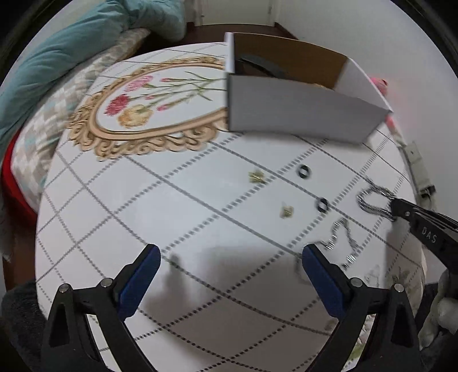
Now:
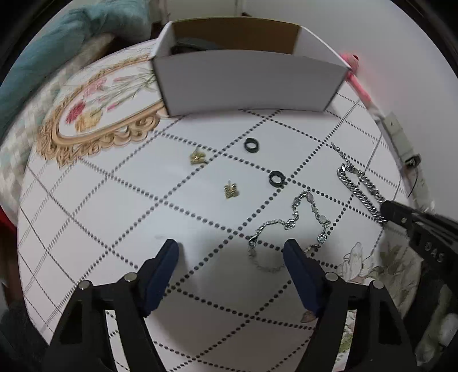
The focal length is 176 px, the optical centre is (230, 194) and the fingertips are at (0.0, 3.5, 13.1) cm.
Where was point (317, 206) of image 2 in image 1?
[351, 232]
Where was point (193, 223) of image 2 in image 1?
[249, 237]
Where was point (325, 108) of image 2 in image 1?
[362, 141]
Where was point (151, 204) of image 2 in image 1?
[209, 215]
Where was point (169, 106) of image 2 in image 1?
[231, 121]
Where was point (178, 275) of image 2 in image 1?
[228, 284]
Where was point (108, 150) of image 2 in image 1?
[159, 153]
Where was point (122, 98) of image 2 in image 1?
[173, 100]
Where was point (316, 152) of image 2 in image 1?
[354, 183]
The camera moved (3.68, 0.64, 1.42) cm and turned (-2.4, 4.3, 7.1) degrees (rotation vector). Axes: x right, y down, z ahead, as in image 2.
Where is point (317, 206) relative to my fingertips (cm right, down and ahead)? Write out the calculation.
Match in image 1: (351, 232)
Lens distortion: too large to triangulate
Depth by eye ≈ 13.7 cm
Right of the camera ≈ 7.5 cm
Down from the camera ≈ 1.0 cm
From the fingertips = (right, down, depth) - fingertips = (7.5, 1.0, 13.7) - (0.0, 3.5, 13.1) = (7.5, -2.5, 0.6) cm
Between the fingers? no
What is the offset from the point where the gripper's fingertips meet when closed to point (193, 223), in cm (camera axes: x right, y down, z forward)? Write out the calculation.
Match in image 1: (249, 237)
Lens distortion: small
Corrected for the turn = (249, 237) rotated by (2.4, -4.3, -7.1) degrees = (240, 227)
Shift in x = 240 - 193 = 47 px
Pixels from centre = 240 - 230 = 10 px
Depth = (focal length · move right - pixels from centre · move ahead) / shift = (176 · 3.68 - 10 · 1.42) / 47 = (647.68 - 14.2) / 47 = 633.48 / 47 = 13.5 cm
Right of the camera = (x - centre x) · depth / focal length = (193 - 230) · 13.5 / 176 = -2.8 cm
Down from the camera = (y - centre y) · depth / focal length = (223 - 194) · 13.5 / 176 = 2.2 cm
From the fingertips = (right, down, depth) - fingertips = (-2.8, 2.2, 13.5) - (0.0, 3.5, 13.1) = (-2.8, -1.3, 0.4) cm
Between the fingers? maybe
